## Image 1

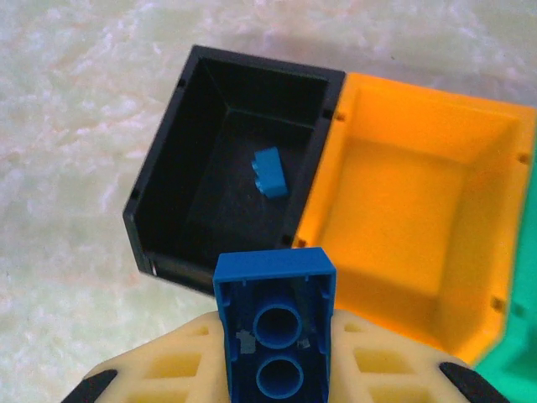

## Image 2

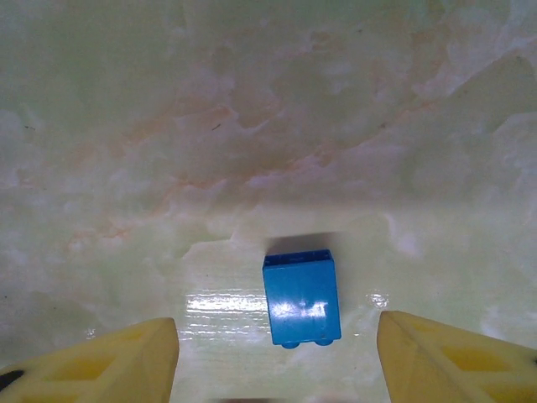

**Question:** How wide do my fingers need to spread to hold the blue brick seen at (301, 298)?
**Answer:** 3.2 cm

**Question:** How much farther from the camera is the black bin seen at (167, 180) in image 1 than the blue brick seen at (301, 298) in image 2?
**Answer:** 10.9 cm

